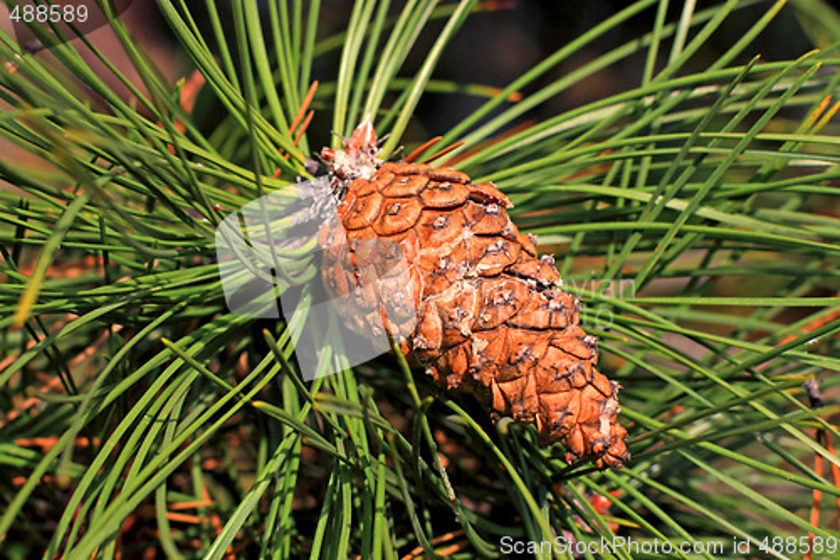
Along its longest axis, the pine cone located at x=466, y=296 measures 0.078 metres.
